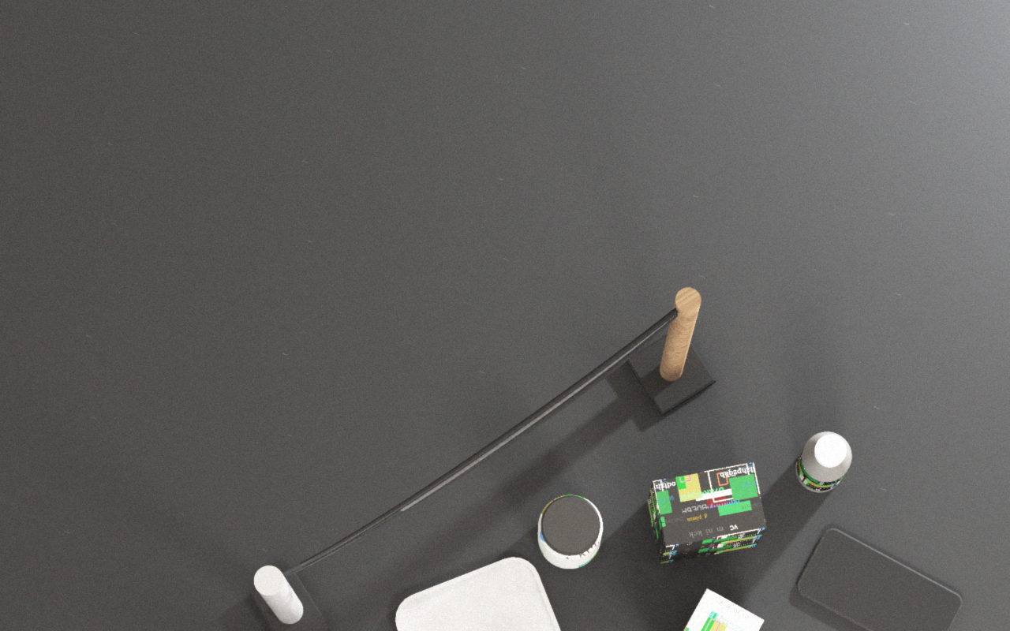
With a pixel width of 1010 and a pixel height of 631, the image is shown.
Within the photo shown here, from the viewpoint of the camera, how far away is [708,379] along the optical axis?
378.4 centimetres

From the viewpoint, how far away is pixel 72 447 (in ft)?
12.439

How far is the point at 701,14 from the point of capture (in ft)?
12.672

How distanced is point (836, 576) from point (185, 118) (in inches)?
31.74

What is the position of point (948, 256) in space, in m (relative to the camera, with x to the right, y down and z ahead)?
(0.449, -0.059, 3.819)

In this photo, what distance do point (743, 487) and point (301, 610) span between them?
45.9 cm

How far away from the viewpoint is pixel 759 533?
11.969ft

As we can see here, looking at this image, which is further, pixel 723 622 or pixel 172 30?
pixel 172 30

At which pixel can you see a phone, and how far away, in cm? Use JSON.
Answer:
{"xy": [875, 588], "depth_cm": 375.5}

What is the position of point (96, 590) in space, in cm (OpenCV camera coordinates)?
(-40.8, 27.5, 376.7)

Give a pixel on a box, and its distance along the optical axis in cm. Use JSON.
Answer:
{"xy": [706, 513], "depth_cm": 361.3}

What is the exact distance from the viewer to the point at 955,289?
3.813 meters

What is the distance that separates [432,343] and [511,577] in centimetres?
25.0

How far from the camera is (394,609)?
12.344 ft

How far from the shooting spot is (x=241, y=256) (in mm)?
3823

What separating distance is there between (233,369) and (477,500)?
0.280 meters

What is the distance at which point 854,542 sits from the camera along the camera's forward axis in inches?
148.14
